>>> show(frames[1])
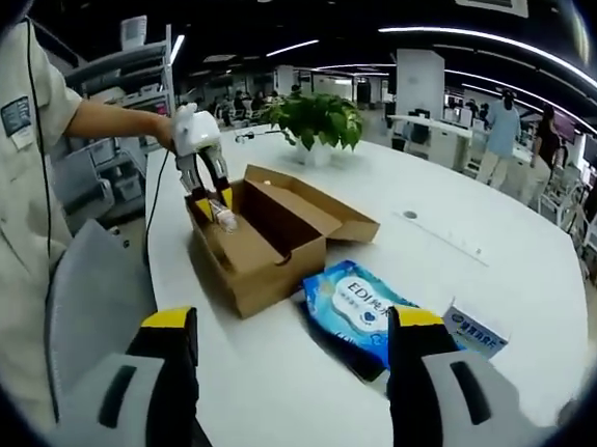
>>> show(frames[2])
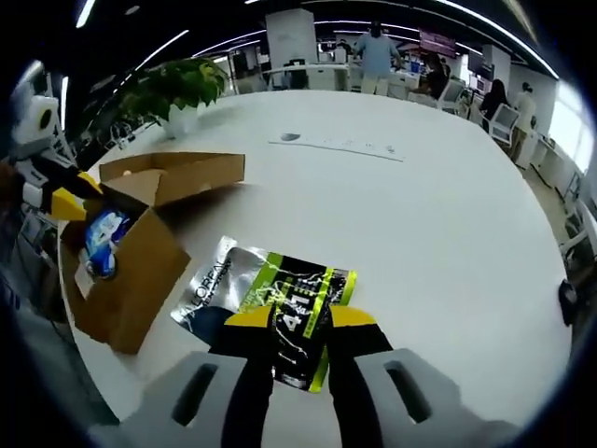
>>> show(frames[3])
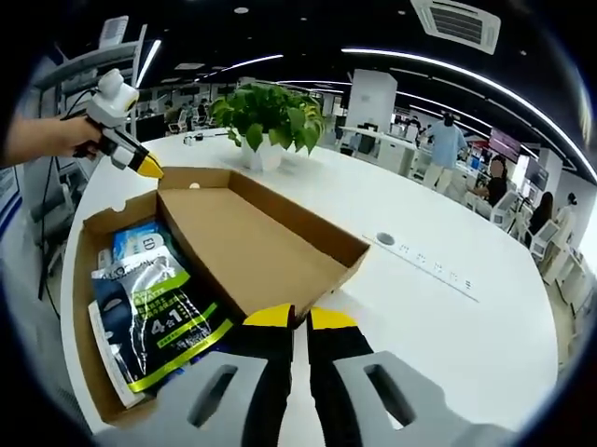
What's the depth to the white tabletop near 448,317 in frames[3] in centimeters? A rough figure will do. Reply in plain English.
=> I'd say 21 cm.
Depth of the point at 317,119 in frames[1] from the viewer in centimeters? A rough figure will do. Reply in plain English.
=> Around 70 cm.
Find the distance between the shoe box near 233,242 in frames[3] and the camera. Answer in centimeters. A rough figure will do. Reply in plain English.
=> That's 22 cm.
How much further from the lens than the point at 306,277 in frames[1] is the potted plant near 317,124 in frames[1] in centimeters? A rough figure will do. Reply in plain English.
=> by 37 cm
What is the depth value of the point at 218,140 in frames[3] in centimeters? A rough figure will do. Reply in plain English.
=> Somewhere near 103 cm.
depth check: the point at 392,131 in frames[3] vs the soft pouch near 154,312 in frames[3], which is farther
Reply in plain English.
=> Probably the point at 392,131 in frames[3].
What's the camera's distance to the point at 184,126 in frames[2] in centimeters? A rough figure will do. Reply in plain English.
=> That's 55 cm.
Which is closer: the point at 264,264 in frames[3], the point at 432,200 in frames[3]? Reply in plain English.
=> The point at 264,264 in frames[3].
